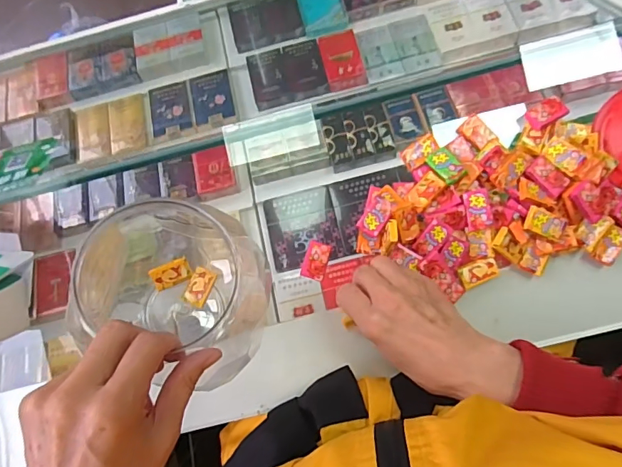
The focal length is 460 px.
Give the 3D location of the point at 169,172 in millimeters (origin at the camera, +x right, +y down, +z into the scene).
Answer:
(-202, -86, 662)

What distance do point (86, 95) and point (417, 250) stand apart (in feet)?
1.95

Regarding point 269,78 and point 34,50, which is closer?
point 269,78

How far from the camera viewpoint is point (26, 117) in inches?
28.22

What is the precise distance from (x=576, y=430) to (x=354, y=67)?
1.870ft

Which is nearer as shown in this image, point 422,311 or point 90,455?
point 90,455

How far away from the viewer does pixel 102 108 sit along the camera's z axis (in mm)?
718

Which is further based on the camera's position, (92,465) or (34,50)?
(34,50)

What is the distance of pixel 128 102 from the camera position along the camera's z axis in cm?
70.4

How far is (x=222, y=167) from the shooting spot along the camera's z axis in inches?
25.30

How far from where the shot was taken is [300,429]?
0.37 metres

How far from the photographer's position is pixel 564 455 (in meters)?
0.20

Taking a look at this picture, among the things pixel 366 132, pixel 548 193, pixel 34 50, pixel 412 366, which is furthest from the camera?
pixel 34 50

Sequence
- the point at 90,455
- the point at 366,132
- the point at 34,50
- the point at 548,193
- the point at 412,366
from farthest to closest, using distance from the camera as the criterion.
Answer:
1. the point at 34,50
2. the point at 366,132
3. the point at 548,193
4. the point at 412,366
5. the point at 90,455

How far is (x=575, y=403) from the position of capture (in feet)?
1.00

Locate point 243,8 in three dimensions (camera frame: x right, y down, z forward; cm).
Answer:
(-10.5, -34.9, 73.4)

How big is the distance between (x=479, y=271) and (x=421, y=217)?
7.4 cm

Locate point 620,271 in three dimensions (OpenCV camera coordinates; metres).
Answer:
(0.286, 0.035, 0.417)

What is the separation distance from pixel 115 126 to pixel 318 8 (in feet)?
1.18

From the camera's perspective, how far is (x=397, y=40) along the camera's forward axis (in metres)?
0.69

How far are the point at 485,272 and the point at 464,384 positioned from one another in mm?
132

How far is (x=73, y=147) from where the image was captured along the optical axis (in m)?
0.70

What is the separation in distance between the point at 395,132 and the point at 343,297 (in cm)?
33.2
